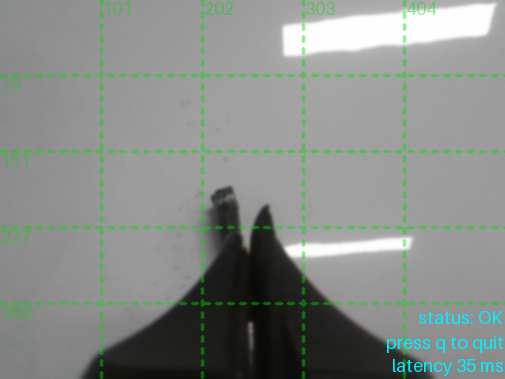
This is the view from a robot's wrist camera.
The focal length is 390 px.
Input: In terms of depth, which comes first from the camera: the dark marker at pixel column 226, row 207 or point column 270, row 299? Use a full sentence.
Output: In the comparison between the dark marker at pixel column 226, row 207 and point column 270, row 299, the closer to the camera is point column 270, row 299.
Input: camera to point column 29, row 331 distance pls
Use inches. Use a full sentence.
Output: In this image, the depth of point column 29, row 331 is roughly 12.8 in.
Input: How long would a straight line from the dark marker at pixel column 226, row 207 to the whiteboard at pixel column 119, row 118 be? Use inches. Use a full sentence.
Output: The 3D distance between the dark marker at pixel column 226, row 207 and the whiteboard at pixel column 119, row 118 comes to 5.6 in.
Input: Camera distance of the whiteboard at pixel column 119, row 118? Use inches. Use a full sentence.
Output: The whiteboard at pixel column 119, row 118 lies at roughly 14.6 in from the camera.
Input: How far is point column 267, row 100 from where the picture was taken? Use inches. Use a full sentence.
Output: The camera sees point column 267, row 100 at a depth of 14.8 in.
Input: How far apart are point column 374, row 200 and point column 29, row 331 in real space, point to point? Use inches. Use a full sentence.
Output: Point column 29, row 331 lies at a distance from point column 374, row 200 of about 12.4 in.
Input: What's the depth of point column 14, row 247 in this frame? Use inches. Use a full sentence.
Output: Point column 14, row 247 sits 13.5 in from the camera.
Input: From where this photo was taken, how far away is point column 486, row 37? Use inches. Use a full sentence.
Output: The scene depth at point column 486, row 37 is 15.3 in.
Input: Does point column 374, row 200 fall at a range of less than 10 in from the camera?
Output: Nope
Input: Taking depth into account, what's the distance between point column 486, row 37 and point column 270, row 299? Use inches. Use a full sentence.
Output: The straight-line distance between point column 486, row 37 and point column 270, row 299 is 16.3 in.
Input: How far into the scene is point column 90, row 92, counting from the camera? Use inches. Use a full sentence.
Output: In camera coordinates, point column 90, row 92 has a depth of 14.9 in.
